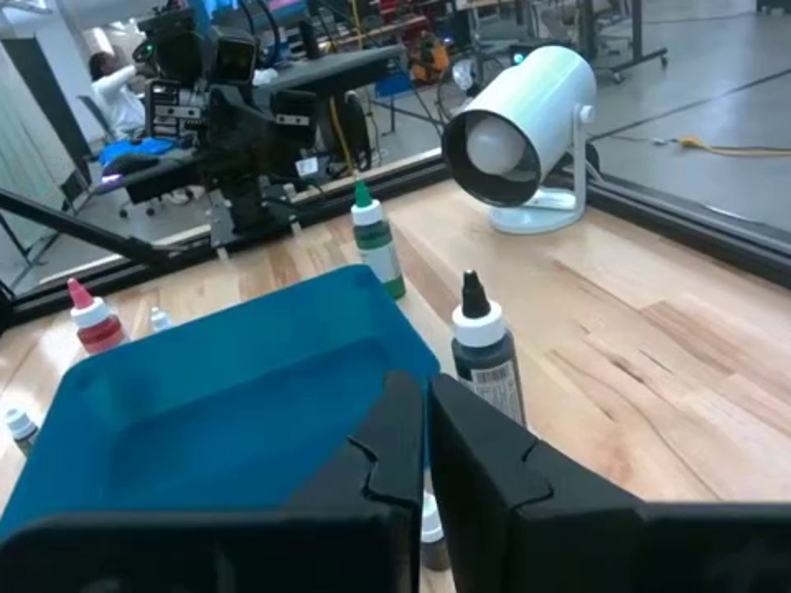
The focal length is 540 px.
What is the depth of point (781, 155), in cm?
255.1
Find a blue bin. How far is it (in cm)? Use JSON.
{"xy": [201, 417], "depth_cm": 43.4}
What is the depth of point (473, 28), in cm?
428.4
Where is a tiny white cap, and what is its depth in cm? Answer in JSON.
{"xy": [18, 422], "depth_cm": 42.8}
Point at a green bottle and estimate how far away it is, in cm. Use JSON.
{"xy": [374, 239], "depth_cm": 49.2}
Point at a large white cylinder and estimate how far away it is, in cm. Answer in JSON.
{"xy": [531, 98], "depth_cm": 50.7}
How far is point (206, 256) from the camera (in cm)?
75.9
